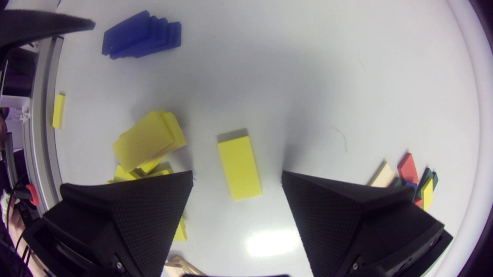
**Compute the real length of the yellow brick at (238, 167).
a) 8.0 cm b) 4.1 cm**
b) 4.1 cm

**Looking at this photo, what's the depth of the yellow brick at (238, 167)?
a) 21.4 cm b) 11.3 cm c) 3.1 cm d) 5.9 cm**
b) 11.3 cm

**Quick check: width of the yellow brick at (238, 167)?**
2.1 cm.

